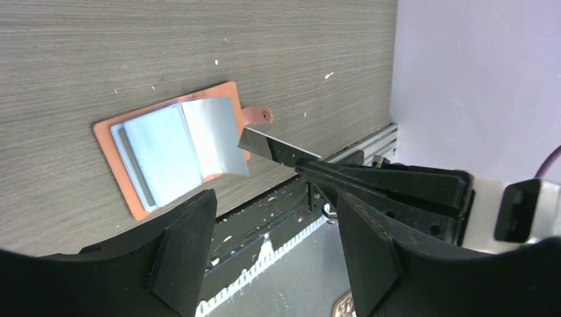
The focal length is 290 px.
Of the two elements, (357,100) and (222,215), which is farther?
(357,100)

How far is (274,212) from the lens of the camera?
461 mm

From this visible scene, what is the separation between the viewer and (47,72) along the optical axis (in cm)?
21.7

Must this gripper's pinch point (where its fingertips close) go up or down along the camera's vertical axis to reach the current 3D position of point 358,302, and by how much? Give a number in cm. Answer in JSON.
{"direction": "down", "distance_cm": 3.7}

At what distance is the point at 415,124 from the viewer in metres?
0.744

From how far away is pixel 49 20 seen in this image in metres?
0.211

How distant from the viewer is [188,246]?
10.4cm

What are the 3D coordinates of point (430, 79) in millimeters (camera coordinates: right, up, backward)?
(359, 191, -679)

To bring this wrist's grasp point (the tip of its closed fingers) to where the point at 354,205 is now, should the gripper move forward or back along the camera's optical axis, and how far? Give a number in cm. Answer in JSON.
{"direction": "back", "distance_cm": 3.3}

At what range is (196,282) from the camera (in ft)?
0.372

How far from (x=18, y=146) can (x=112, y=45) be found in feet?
0.357

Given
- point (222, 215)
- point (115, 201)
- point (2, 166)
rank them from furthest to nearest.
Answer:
point (222, 215)
point (115, 201)
point (2, 166)

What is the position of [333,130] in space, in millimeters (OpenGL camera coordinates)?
(102, 55, -546)

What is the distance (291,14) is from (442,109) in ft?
1.574

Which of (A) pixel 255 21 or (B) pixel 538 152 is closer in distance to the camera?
(A) pixel 255 21

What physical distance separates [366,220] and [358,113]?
0.541 metres

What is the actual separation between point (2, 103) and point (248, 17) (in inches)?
9.94

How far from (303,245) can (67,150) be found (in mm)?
417

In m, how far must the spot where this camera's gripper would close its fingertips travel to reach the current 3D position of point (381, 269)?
0.075

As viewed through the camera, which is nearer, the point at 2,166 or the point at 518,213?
the point at 518,213

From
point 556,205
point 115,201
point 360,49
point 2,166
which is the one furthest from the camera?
point 360,49

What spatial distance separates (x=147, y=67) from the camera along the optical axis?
27.1 cm

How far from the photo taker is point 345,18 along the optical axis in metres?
0.499

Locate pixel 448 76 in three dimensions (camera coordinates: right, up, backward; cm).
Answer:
(38.6, 19.0, -65.2)

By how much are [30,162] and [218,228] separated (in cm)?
21.5

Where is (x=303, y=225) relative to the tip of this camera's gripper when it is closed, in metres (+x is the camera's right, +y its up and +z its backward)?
(0.047, -0.105, -0.381)

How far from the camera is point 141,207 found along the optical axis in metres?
0.288
